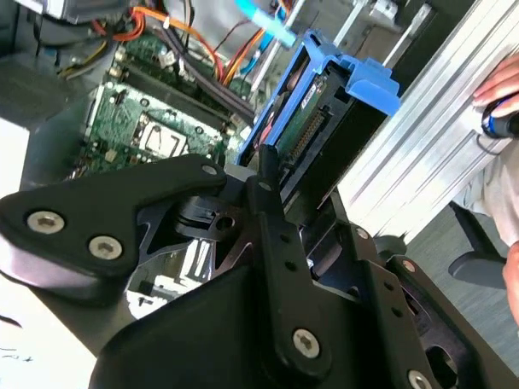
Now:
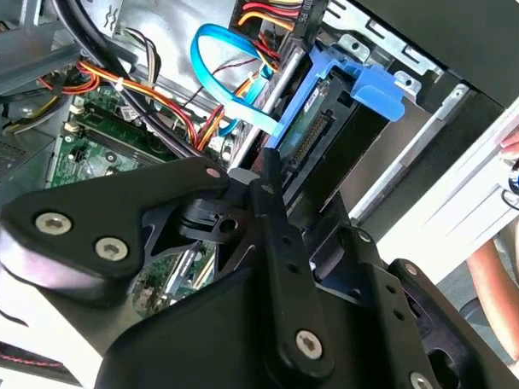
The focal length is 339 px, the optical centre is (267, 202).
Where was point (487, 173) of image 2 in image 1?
[464, 120]
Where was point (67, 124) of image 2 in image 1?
[111, 69]
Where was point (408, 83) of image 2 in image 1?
[387, 8]
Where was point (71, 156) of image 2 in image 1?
[112, 99]
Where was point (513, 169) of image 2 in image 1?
[484, 116]
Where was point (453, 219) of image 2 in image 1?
[436, 164]
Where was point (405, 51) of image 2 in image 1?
out of view
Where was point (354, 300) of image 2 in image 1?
on the gripper
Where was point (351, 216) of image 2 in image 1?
hidden
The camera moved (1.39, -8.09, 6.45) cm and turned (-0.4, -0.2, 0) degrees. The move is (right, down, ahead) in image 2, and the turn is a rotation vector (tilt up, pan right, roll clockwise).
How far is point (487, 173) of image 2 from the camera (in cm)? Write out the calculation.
Match in image 1: (464, 120)
Lens distortion: small
Corrected for the turn = (464, 120) rotated by (0.4, 0.2, 0) degrees = (466, 117)
Shift in y = 117 - 173 = -56 px
Pixels from centre = 117 - 202 = -85 px
Depth = (focal length * move down - pixels from centre * move ahead) / shift = (339 * (-8.09) - (-85) * 6.45) / (-56) = (-2742.51 - (-548.25)) / (-56) = -2194.26 / (-56) = 39.2 cm
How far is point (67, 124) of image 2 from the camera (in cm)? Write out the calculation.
Match in image 1: (111, 69)
Lens distortion: small
Corrected for the turn = (111, 69) rotated by (0.4, 0.2, 0) degrees = (112, 66)
Shift in y = 66 - 124 = -58 px
Pixels from centre = 66 - 202 = -136 px
Depth = (focal length * move down - pixels from centre * move ahead) / shift = (339 * (-8.09) - (-136) * 6.45) / (-58) = (-2742.51 - (-877.2)) / (-58) = -1865.31 / (-58) = 32.2 cm
